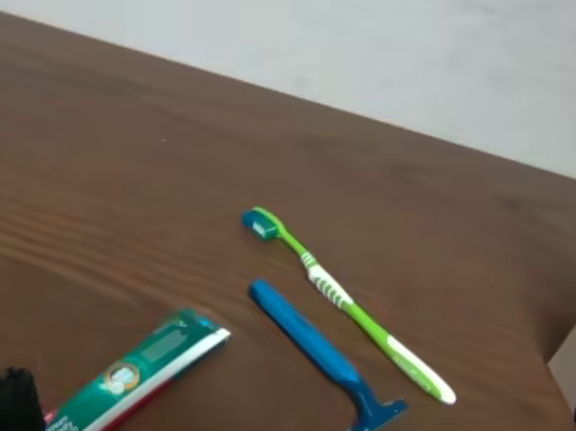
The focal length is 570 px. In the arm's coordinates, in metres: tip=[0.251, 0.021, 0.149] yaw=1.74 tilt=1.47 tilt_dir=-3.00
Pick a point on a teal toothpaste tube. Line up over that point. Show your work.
Teal toothpaste tube: at (189, 337)
Spot straight below the gripper: below the picture
Offset right in the picture: about -0.017 m
Offset up in the picture: about 0.147 m
Picture right, in the arm's axes = (cos(yaw), sin(yaw)) = (cos(1.74), sin(1.74)) = (-0.168, 0.986)
Picture up, in the arm's axes = (-sin(yaw), cos(yaw)) = (-0.986, -0.168)
Move = offset right * picture right + offset up * picture up = -0.017 * (-0.168, 0.986) + 0.147 * (-0.986, -0.168) = (-0.142, -0.041) m
New position = tip + move = (0.251, 0.021) + (-0.142, -0.041) = (0.109, -0.020) m
Length of the move = sqrt((-0.142)^2 + (-0.041)^2) = 0.148 m
Lined up already (within 0.02 m)? 0.148 >= 0.02, so no
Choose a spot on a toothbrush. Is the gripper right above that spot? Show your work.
Toothbrush: at (259, 218)
Spot straight below the gripper: below the picture
Offset right in the picture: about 0.013 m
Offset up in the picture: about 0.267 m
Picture right, in the arm's axes = (cos(yaw), sin(yaw)) = (cos(1.74), sin(1.74)) = (-0.168, 0.986)
Picture up, in the arm's axes = (-sin(yaw), cos(yaw)) = (-0.986, -0.168)
Move = offset right * picture right + offset up * picture up = 0.013 * (-0.168, 0.986) + 0.267 * (-0.986, -0.168) = (-0.265, -0.032) m
New position = tip + move = (0.251, 0.021) + (-0.265, -0.032) = (-0.014, -0.011) m
Length of the move = sqrt((-0.265)^2 + (-0.032)^2) = 0.267 m
Lined up (within 0.02 m)? 0.267 >= 0.02, so no
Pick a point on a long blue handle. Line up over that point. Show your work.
Long blue handle: at (274, 304)
Spot straight below the gripper: below the picture
Offset right in the picture: about 0.027 m
Offset up in the picture: about 0.184 m
Picture right, in the arm's axes = (cos(yaw), sin(yaw)) = (cos(1.74), sin(1.74)) = (-0.168, 0.986)
Picture up, in the arm's axes = (-sin(yaw), cos(yaw)) = (-0.986, -0.168)
Move = offset right * picture right + offset up * picture up = 0.027 * (-0.168, 0.986) + 0.184 * (-0.986, -0.168) = (-0.186, -0.004) m
New position = tip + move = (0.251, 0.021) + (-0.186, -0.004) = (0.065, 0.017) m
Length of the move = sqrt((-0.186)^2 + (-0.004)^2) = 0.186 m
Lined up already (within 0.02 m)? 0.186 >= 0.02, so no
